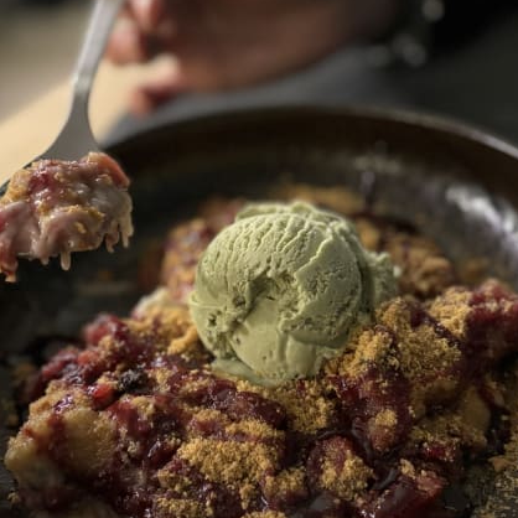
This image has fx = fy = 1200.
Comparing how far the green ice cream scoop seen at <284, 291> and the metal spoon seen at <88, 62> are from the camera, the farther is the metal spoon.
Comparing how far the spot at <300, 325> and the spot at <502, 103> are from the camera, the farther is the spot at <502, 103>.
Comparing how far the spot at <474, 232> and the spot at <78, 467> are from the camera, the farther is the spot at <474, 232>.
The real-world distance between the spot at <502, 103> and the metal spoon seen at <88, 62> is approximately 7.2 inches.
